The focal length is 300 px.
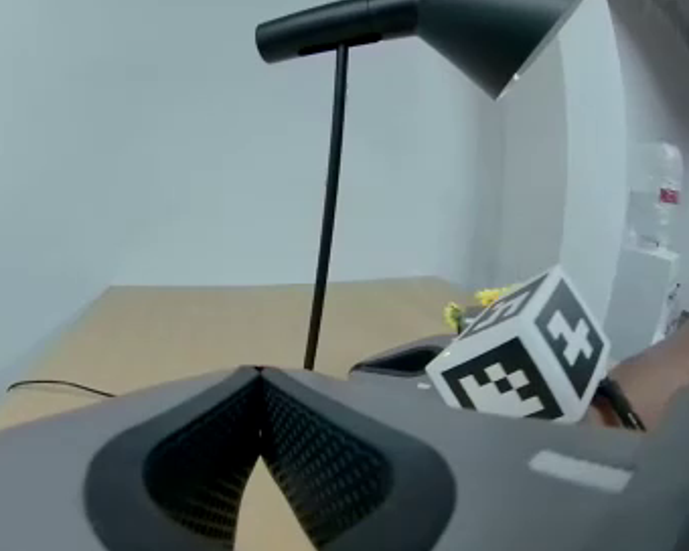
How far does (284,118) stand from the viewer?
0.715m

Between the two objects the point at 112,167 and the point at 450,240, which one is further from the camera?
the point at 450,240

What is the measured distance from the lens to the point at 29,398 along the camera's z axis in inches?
10.33

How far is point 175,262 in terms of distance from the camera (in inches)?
28.05

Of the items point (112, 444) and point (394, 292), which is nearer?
point (112, 444)

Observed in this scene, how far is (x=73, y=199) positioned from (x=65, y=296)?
10.99 inches

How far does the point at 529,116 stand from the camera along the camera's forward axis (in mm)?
918

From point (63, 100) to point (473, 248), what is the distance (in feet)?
4.390

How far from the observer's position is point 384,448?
0.208ft

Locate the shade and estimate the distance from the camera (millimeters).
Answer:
(479, 27), 166 millimeters

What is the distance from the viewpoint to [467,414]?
0.264ft

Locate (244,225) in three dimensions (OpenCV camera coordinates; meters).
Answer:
(-0.257, -0.126, 0.757)

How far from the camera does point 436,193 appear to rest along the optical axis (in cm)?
96.8

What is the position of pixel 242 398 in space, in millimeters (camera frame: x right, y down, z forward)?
(-30, 39, 91)

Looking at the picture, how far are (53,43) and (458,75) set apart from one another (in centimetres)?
122.4

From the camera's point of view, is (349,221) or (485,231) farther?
(485,231)

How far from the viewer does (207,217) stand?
71.3 cm

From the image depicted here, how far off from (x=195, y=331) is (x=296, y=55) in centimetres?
49.4
